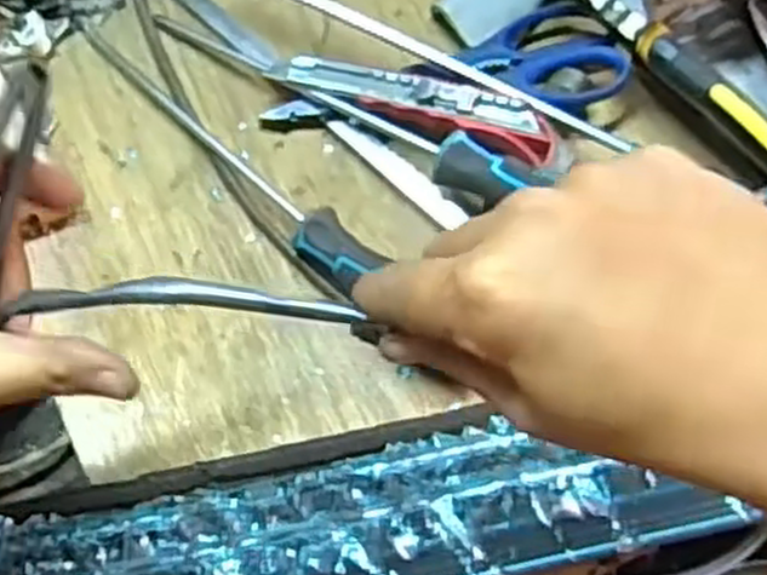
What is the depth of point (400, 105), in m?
0.51
